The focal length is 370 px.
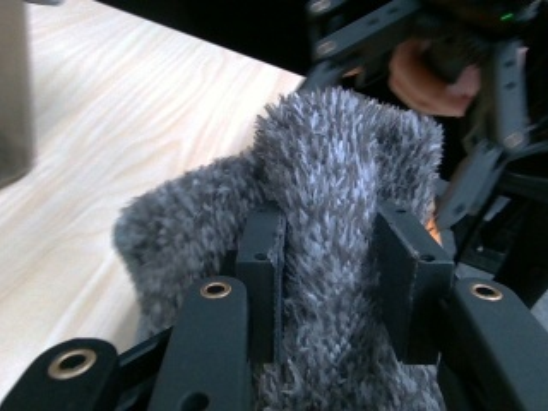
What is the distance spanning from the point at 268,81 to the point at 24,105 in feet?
0.887

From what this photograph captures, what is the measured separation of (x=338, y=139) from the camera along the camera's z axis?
100 mm

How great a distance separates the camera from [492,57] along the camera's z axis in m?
0.149

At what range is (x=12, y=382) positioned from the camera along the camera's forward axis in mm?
165

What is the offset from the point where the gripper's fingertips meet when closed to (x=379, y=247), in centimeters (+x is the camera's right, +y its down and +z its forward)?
(1.1, 0.3, -2.0)

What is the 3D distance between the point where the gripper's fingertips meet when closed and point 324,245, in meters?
0.022

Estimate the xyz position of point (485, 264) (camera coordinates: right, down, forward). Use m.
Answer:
(0.781, 0.218, 1.326)

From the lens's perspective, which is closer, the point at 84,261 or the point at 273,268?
the point at 273,268

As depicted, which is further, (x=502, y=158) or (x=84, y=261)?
(x=84, y=261)

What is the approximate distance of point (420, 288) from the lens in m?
0.074

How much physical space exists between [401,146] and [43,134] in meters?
0.266

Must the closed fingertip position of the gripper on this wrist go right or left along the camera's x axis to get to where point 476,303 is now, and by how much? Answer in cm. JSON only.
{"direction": "right", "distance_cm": 2.0}

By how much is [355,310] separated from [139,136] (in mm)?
262

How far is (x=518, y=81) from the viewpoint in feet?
0.473

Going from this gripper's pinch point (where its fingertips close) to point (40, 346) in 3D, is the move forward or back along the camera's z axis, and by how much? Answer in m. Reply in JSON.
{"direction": "forward", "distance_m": 0.065}

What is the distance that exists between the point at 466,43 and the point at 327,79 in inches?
2.59

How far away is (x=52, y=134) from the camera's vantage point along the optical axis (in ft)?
0.919

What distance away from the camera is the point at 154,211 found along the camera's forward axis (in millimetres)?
113

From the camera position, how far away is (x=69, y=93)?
0.320 meters

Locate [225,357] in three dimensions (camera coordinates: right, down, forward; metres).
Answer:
(-0.007, 0.022, 0.054)

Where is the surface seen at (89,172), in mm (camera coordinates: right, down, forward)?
(-126, -23, 263)

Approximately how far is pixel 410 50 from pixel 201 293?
19.2 centimetres

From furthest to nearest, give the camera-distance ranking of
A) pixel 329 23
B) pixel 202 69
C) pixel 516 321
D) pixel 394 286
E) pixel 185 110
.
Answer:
1. pixel 202 69
2. pixel 185 110
3. pixel 329 23
4. pixel 394 286
5. pixel 516 321

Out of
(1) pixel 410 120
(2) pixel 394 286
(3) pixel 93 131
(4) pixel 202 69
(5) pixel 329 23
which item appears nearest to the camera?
(2) pixel 394 286

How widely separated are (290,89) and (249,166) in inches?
13.39

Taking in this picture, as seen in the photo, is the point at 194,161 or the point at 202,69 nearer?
the point at 194,161

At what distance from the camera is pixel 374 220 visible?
0.095 m
